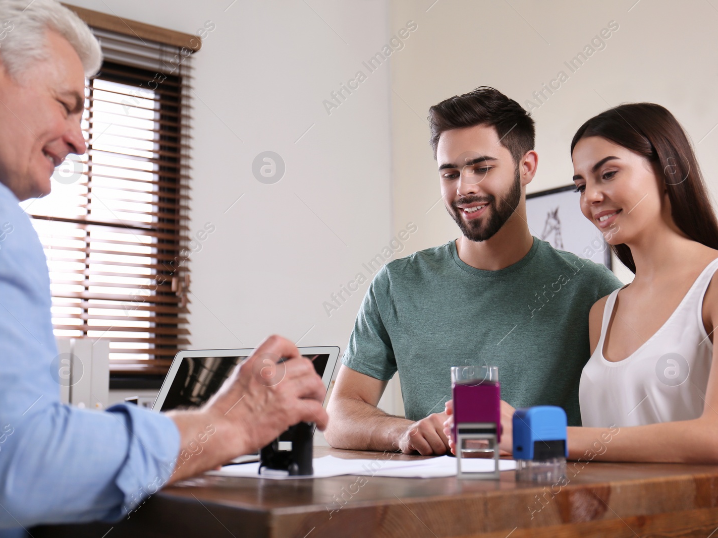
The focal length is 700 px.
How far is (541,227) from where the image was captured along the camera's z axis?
123 inches

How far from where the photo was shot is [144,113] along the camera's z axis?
3.36 metres

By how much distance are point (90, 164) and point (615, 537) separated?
2923 mm

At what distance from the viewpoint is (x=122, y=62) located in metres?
3.30

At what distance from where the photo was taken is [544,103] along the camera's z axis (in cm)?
316

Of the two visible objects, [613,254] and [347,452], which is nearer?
[347,452]

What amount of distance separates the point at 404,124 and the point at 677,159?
275 centimetres

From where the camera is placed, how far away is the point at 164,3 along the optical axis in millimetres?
3431

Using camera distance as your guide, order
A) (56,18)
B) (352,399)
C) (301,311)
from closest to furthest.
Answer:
(56,18) < (352,399) < (301,311)

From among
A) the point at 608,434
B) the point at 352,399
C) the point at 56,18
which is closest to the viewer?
the point at 56,18

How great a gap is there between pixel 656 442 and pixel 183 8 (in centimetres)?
317

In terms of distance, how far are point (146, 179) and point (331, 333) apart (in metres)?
1.21

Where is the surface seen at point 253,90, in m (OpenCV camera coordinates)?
(-0.55, -0.92, 3.62)

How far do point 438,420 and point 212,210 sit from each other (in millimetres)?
2432

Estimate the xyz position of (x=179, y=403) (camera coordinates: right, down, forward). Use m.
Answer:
(-0.40, 0.30, 1.59)

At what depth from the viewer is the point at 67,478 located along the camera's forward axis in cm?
65

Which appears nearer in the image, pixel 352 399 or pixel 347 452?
pixel 347 452

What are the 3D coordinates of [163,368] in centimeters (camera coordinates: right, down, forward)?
(-89, 46, 320)

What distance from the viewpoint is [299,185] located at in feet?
12.1

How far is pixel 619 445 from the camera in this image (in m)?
1.06

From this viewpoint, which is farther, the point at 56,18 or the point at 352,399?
the point at 352,399

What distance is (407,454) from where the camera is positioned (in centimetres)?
127

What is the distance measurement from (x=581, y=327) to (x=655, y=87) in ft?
4.86
